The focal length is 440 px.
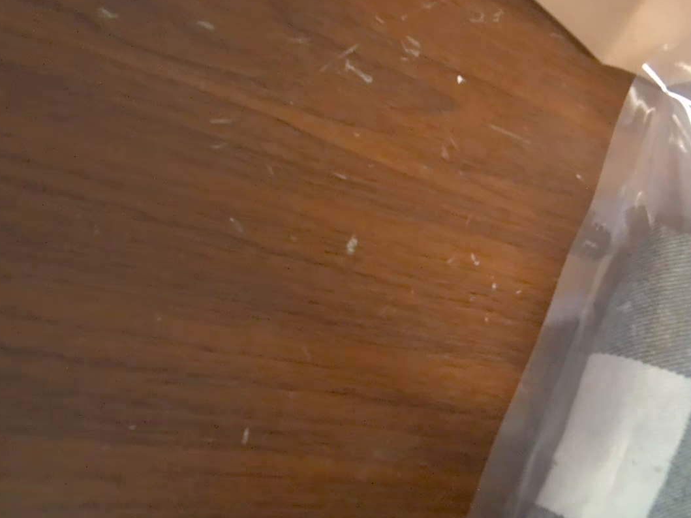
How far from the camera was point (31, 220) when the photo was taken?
0.11m

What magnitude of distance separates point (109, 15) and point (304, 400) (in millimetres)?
91

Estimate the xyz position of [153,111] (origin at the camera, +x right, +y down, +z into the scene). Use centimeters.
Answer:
(-4.1, -3.0, 11.6)

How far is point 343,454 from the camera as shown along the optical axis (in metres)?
0.10

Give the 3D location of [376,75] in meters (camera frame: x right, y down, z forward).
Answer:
(0.010, -0.045, 0.124)

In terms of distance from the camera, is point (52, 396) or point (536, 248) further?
point (536, 248)

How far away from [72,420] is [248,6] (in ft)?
0.32

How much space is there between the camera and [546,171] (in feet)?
0.41

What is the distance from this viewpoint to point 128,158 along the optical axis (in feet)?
0.37

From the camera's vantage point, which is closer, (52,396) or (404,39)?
(52,396)

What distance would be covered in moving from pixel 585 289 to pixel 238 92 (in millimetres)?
104

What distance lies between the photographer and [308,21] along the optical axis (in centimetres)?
12.4

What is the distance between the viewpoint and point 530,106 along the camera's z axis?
5.07 inches

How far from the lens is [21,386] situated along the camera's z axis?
99 millimetres

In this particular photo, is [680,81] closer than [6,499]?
No

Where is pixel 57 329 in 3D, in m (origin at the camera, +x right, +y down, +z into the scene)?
(-0.057, 0.014, 0.103)

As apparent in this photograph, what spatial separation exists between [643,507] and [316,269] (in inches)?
3.78

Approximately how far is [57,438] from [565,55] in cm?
15.8

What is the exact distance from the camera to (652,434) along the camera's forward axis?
0.299 ft

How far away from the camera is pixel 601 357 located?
0.341 ft

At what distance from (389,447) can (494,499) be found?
0.03 m
